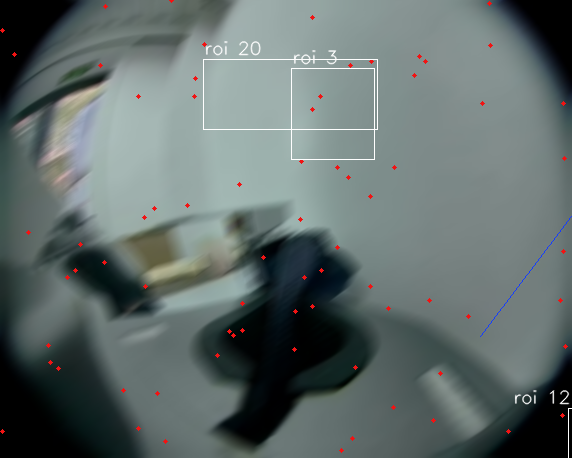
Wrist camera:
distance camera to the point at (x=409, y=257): 9 centimeters.
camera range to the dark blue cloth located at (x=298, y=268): 10 centimeters.
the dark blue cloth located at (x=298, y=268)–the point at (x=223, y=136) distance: 42 centimeters.
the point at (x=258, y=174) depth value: 23 centimeters.
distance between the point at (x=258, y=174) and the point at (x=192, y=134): 51 centimeters.
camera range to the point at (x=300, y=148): 15 centimeters.
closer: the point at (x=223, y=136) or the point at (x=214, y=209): The point at (x=223, y=136).
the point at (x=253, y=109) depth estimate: 20 centimeters.
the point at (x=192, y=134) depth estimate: 44 centimeters.
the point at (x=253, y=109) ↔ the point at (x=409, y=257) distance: 32 centimeters.
